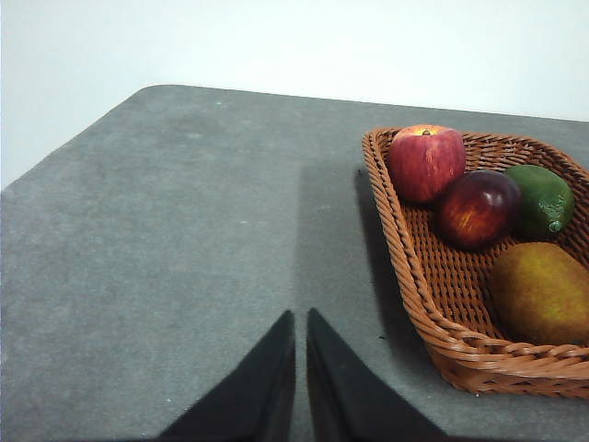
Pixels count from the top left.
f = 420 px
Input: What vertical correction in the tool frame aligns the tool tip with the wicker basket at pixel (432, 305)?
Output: Down by 41 mm
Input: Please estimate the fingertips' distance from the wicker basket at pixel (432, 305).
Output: 106 mm
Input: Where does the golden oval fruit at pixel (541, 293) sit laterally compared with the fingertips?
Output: Right by 141 mm
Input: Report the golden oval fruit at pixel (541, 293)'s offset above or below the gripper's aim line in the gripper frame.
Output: Down by 56 mm
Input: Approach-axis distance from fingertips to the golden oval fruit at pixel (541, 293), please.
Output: 113 mm
